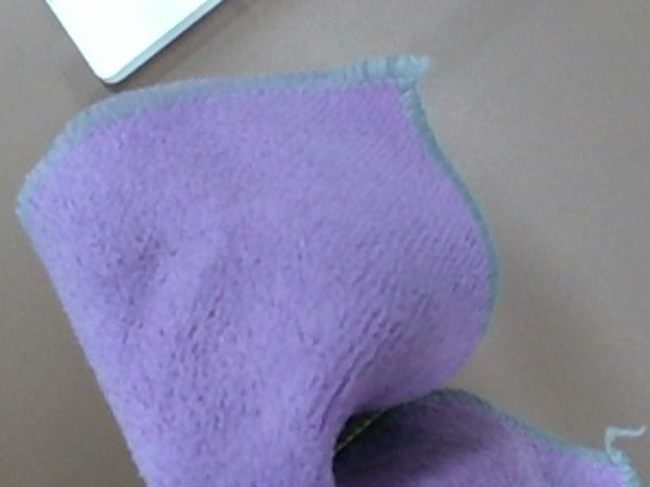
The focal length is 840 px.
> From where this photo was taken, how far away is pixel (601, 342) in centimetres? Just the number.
44
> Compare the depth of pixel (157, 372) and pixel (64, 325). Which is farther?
pixel (64, 325)
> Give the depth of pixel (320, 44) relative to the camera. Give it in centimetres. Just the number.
55
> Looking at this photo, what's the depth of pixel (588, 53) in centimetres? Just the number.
49
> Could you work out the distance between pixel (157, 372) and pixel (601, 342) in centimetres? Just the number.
34
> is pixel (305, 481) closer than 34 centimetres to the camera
Yes.
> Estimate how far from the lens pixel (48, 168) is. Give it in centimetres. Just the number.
16
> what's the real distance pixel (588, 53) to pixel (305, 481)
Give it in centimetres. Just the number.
41
